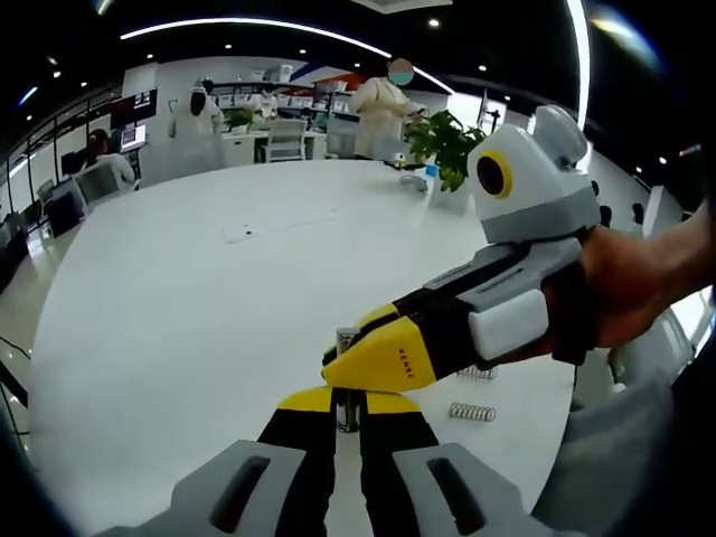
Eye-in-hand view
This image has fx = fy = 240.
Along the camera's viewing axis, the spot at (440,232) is 55.2 centimeters out.
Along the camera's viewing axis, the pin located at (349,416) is 10.7 centimeters out.
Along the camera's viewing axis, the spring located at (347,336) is 11.5 centimeters out.
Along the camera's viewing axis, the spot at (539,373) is 23.9 centimeters out.
